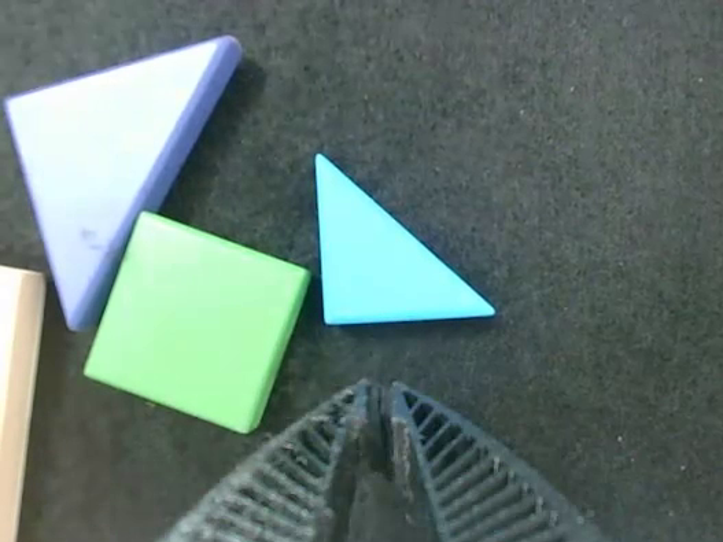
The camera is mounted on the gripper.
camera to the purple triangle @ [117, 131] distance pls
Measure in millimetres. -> approximately 129 millimetres
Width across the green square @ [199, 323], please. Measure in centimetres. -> approximately 3.8 centimetres
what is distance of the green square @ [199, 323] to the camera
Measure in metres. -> approximately 0.131 metres
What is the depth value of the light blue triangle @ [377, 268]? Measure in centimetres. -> approximately 12.8 centimetres
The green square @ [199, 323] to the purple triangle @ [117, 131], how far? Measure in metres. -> approximately 0.043 metres
